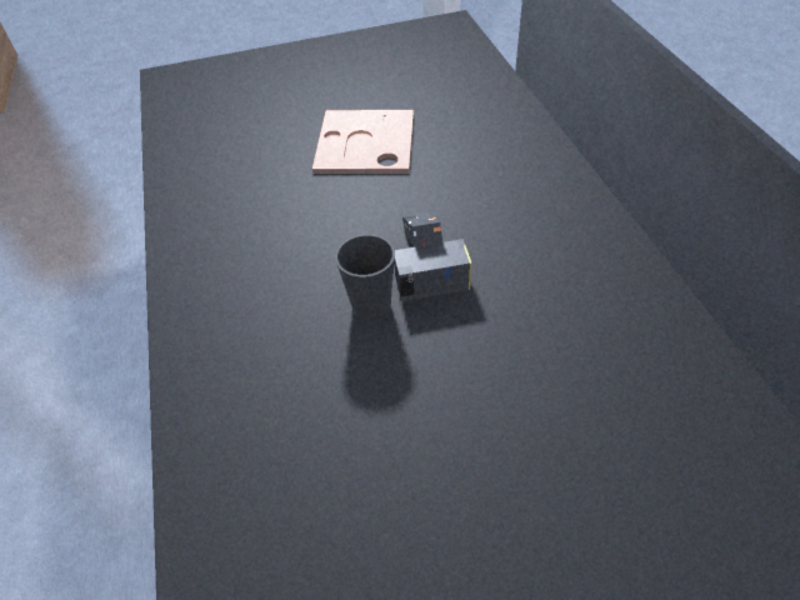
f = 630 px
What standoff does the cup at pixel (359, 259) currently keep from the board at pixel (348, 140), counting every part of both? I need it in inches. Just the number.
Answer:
11.2
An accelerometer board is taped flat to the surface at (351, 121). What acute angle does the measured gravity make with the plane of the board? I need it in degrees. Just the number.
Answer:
90
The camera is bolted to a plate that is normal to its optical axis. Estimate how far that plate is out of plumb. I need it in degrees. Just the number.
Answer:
49
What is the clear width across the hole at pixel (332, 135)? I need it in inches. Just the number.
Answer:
1.3
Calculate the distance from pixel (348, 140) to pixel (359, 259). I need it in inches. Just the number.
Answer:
15.5
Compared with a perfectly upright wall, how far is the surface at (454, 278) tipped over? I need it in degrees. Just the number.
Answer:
0
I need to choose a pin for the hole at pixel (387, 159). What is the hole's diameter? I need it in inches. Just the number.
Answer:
1.6
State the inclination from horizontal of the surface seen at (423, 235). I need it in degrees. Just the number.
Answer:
57
